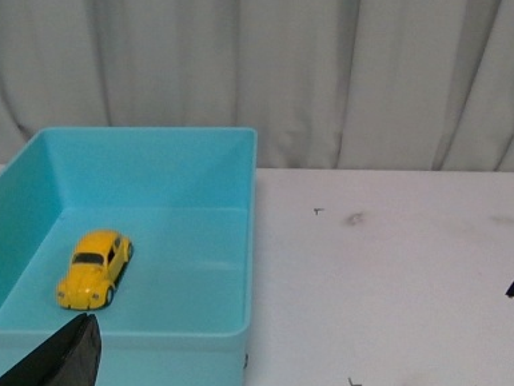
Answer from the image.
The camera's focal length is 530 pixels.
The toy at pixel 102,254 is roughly 44 mm across.
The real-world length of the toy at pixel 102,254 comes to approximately 77 mm.
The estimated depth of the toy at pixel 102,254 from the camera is 468 mm.
